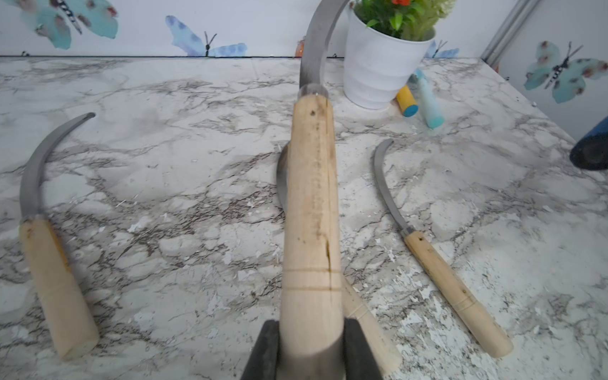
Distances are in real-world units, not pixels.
The straight-line distance between pixel 396,66 and pixel 389,352 is 33.4 cm.
Of pixel 396,66 and pixel 389,352, the camera is farther from pixel 396,66.
Looking at pixel 117,30 and pixel 466,307, what sits nearer the lens is pixel 466,307.
